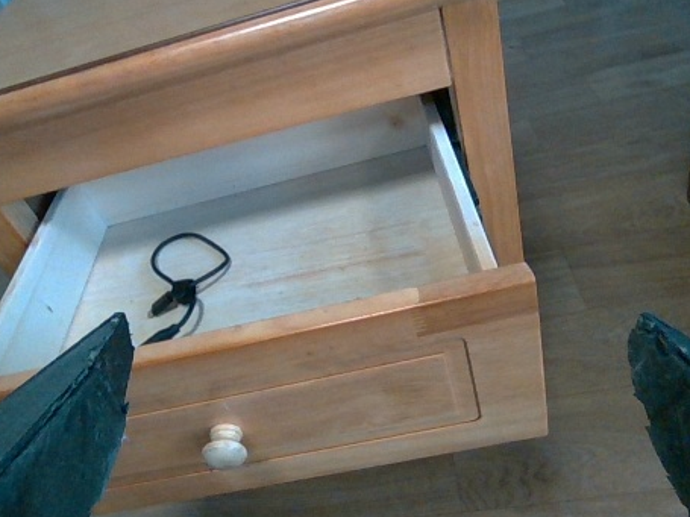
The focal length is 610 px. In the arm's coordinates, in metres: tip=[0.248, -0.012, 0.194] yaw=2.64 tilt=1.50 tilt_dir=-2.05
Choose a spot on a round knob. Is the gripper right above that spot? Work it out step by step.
Round knob: at (223, 443)
Where the gripper would land: below the image
Gap right in the image ~ -0.126 m
Gap up in the image ~ 0.125 m
Image right, in the arm's axes = (cos(yaw), sin(yaw)) = (cos(2.64), sin(2.64)) = (-0.877, 0.481)
Image up, in the arm's axes = (-sin(yaw), cos(yaw)) = (-0.481, -0.877)
Move = gap right * image right + gap up * image up = -0.126 * (-0.877, 0.481) + 0.125 * (-0.481, -0.877) = (0.050, -0.170) m
New position = tip + move = (0.248, -0.012) + (0.050, -0.170) = (0.298, -0.182) m
Length of the move = sqrt(0.050**2 + (-0.170)**2) = 0.177 m
Lined up (within 0.02 m)? 0.177 >= 0.02, so no
